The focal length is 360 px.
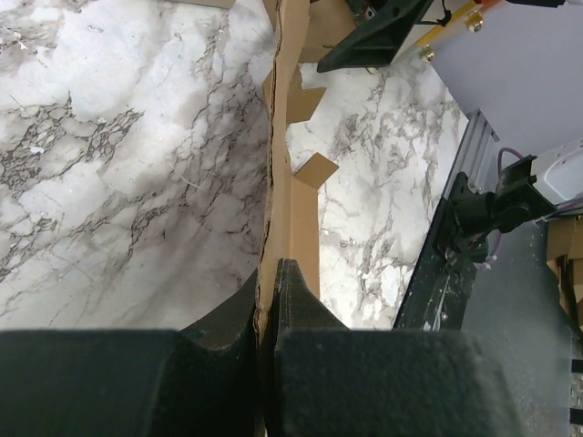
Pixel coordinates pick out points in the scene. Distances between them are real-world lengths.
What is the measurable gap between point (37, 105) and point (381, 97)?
18.10 inches

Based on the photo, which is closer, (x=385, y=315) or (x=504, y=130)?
(x=385, y=315)

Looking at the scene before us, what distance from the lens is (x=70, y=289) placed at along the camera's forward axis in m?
0.26

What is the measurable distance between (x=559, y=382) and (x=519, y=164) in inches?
18.97

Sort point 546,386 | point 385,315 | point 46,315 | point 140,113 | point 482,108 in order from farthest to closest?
point 482,108
point 546,386
point 385,315
point 140,113
point 46,315

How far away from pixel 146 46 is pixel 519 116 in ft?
2.42

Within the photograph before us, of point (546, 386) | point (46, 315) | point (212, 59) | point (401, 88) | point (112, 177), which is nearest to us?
point (46, 315)

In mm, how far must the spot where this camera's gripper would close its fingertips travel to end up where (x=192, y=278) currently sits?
189

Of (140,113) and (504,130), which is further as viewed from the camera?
(504,130)

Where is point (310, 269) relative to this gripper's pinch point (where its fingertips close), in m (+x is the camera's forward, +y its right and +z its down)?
(0.235, 0.024, 0.032)

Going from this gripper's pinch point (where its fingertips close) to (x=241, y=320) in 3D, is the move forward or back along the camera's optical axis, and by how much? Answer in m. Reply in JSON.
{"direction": "back", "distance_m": 0.065}

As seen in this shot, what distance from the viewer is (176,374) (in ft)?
0.11

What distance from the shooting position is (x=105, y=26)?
12.66 inches

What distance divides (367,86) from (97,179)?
41.9 cm

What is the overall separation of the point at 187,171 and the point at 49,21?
0.535 ft

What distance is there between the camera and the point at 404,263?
504 millimetres

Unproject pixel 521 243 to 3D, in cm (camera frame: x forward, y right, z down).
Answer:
(74.8, 47.9, 4.3)

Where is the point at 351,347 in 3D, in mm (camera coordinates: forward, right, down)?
(32, 5, 11)

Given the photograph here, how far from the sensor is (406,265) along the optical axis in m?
0.51

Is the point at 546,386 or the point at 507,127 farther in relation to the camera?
the point at 507,127

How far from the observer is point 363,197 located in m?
0.48

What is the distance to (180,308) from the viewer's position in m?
0.30

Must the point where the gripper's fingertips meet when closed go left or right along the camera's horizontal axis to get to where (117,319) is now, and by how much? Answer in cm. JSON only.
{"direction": "left", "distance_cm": 13.0}

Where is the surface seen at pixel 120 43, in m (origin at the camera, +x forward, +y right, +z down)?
(0.327, -0.161, -0.167)

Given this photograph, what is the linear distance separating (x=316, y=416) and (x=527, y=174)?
575mm

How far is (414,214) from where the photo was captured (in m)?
0.55

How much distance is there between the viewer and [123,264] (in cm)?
28.5
